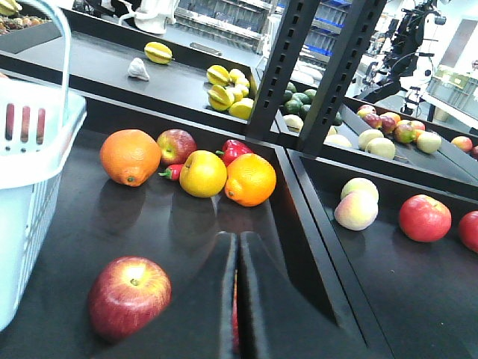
Query: If a wipe transition reveals the image starting from the left edge, is the gripper revealed after or before the red apple?
Result: After.
Query: As the camera sees it, are both 'the gripper isn't right of the red apple' and 'the red apple isn't left of the gripper' true?
Result: No.
